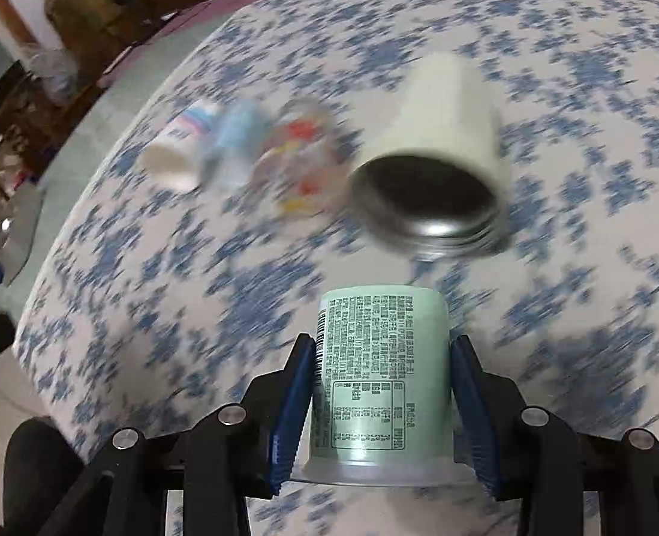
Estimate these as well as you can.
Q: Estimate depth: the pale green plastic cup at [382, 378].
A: 3.8 in.
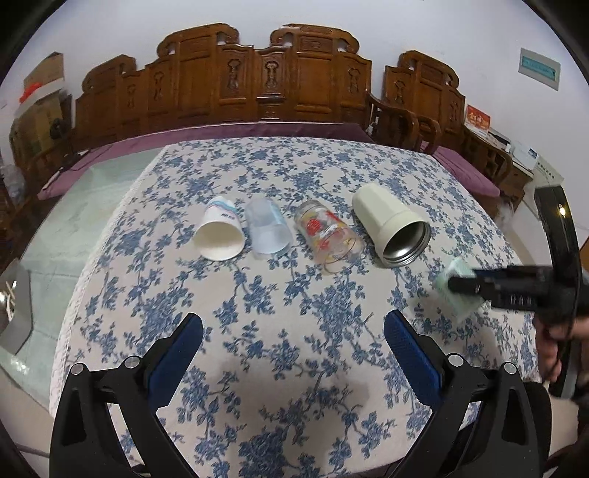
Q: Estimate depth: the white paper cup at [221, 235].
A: 11.6 in.
